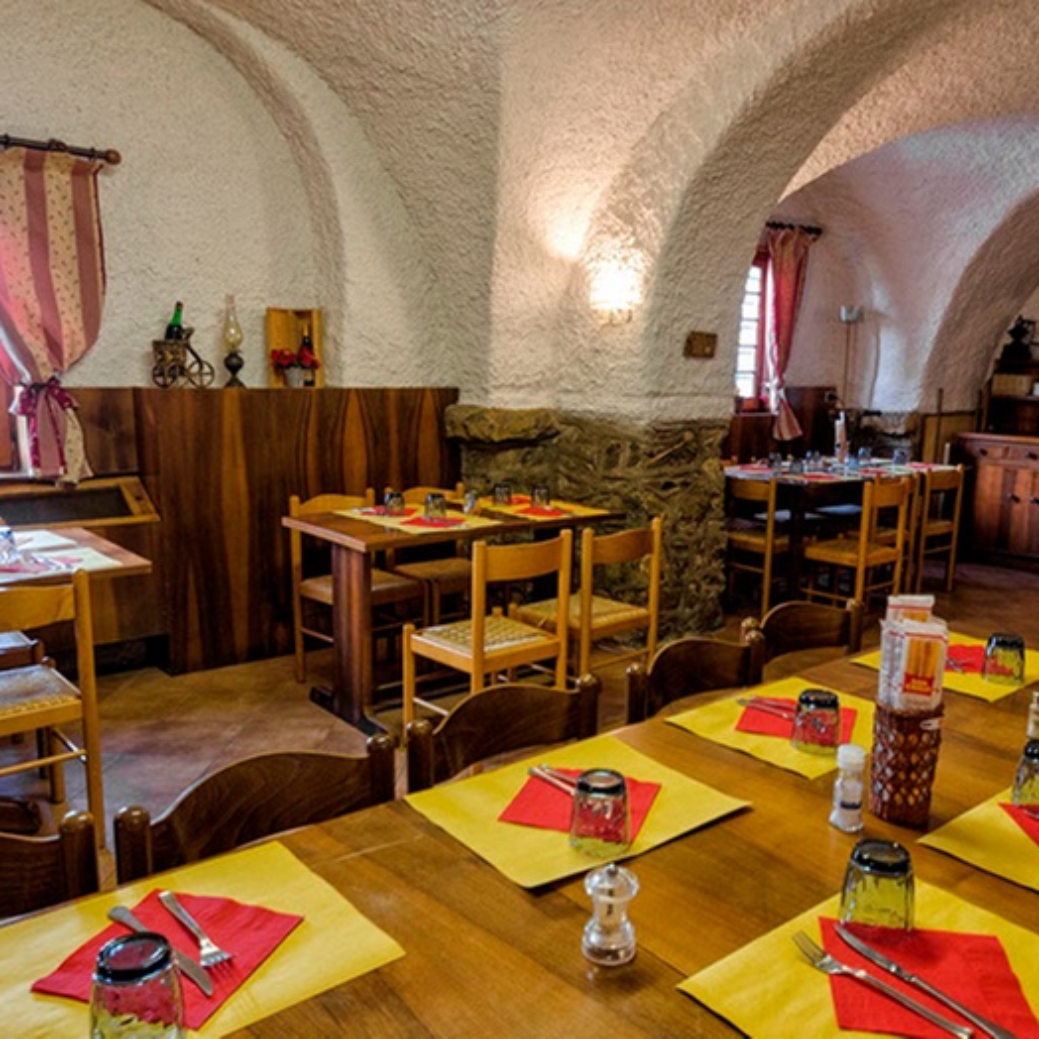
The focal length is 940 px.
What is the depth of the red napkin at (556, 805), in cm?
135.5
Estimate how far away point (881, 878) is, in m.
1.060
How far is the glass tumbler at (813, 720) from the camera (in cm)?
158.3
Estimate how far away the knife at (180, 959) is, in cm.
97.9
